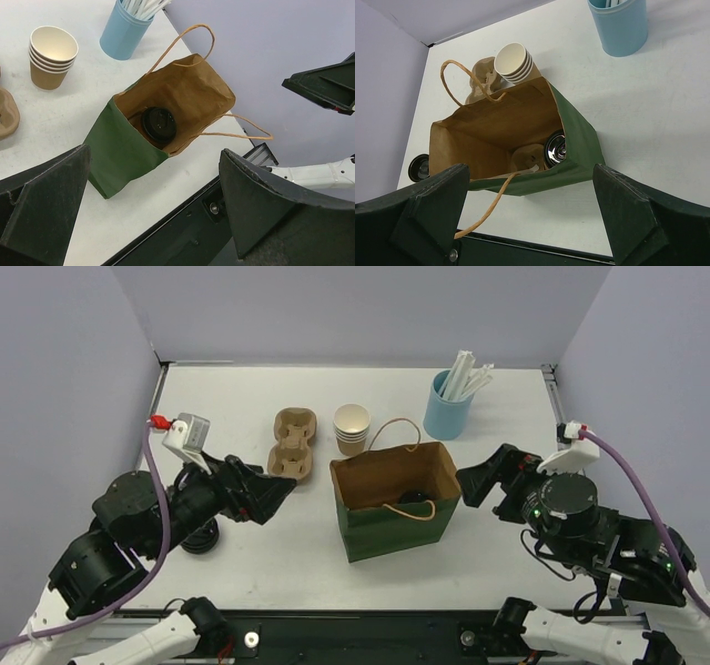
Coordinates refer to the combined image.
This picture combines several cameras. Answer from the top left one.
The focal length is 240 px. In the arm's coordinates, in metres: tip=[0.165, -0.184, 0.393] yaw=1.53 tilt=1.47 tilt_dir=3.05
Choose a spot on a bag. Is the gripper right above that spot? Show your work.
Bag: pixel (121, 158)
Going straight down, the gripper lands at: (54, 230)
Error right in the image ~ 0.047 m
Error up in the image ~ 0.083 m
Image right, in the arm's axes = (cos(yaw), sin(yaw)) = (cos(1.53), sin(1.53)) = (0.041, 0.999)
Image up, in the arm's axes = (-sin(yaw), cos(yaw)) = (-0.999, 0.041)
Move = error right * image right + error up * image up = 0.047 * (0.041, 0.999) + 0.083 * (-0.999, 0.041) = (-0.081, 0.050) m
Goal = tip + move = (0.165, -0.184) + (-0.081, 0.050) = (0.084, -0.134) m
Length of the move = sqrt((-0.081)**2 + 0.050**2) = 0.095 m
Lined up (within 0.02 m)? 0.095 >= 0.02, so no
